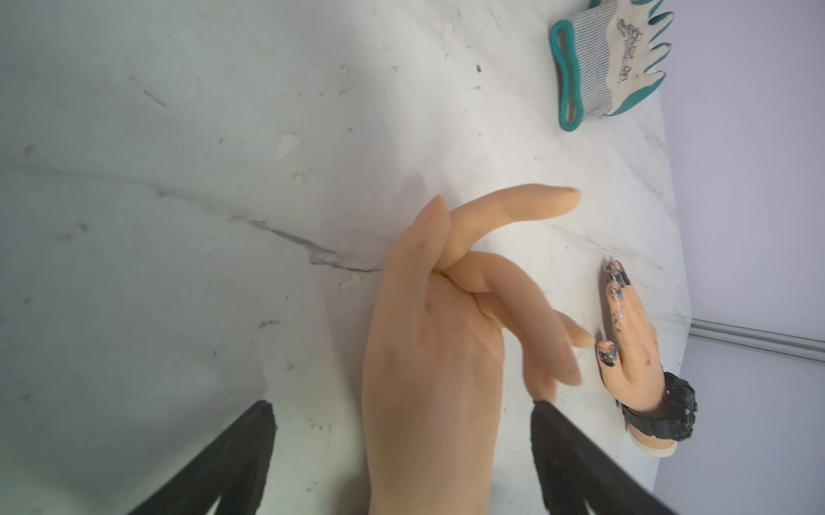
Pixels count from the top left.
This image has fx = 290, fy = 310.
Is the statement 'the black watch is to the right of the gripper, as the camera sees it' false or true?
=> true
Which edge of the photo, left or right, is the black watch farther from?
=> left
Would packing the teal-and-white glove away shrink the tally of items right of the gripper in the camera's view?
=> yes
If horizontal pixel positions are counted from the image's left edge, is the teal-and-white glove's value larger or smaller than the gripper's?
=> larger
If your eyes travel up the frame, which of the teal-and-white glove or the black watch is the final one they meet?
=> the teal-and-white glove
